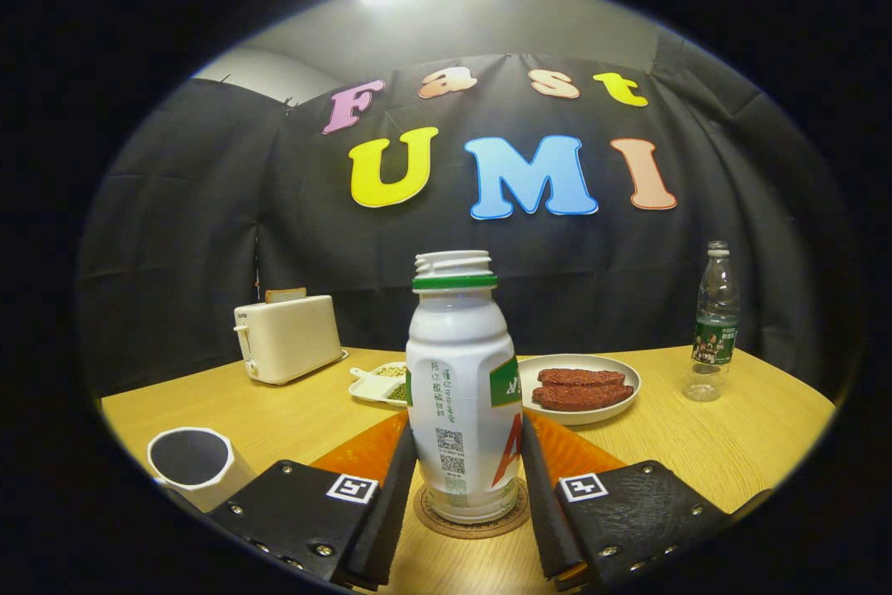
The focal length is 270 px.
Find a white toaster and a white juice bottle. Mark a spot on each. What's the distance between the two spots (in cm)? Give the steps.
White toaster: at (287, 329), depth ≈ 42.0 cm
White juice bottle: at (462, 377), depth ≈ 9.8 cm
Difference across the image ≈ 33.6 cm
Depth difference = 42.0 - 9.8 = 32.2 cm
Straight-line distance = sqrt(difference across the image^2 + depth difference^2) = sqrt(33.6^2 + 32.2^2) = 46.5 cm
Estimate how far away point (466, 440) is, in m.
0.10
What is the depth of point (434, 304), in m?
0.10
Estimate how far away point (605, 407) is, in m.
0.23
